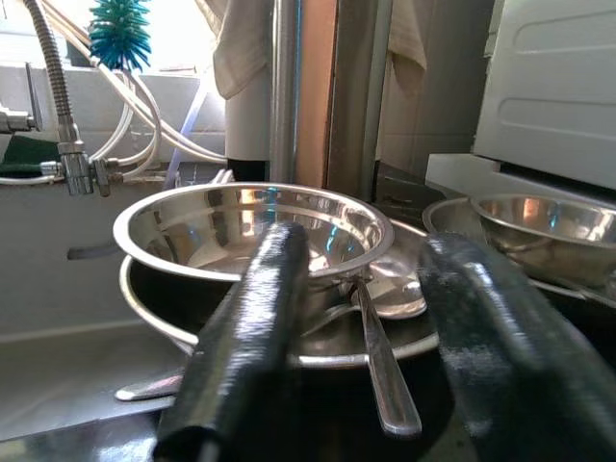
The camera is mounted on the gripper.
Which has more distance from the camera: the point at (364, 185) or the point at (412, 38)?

point at (412, 38)

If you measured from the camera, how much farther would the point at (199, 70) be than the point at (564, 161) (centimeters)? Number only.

11.6

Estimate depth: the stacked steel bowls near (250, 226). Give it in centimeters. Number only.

24.8

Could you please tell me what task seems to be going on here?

The gripper seems to be reaching towards the metal bowls and spoons, perhaps to pick one up.

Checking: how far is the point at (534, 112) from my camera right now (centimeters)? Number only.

46.7

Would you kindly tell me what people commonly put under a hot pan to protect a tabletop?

A trivet or heatproof mat.

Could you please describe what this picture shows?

A gripper with two dark fingers is in front of shiny metal bowls and spoons in what looks like a kitchen washing area, with a flexible hose and a teal bristle brush in the background.

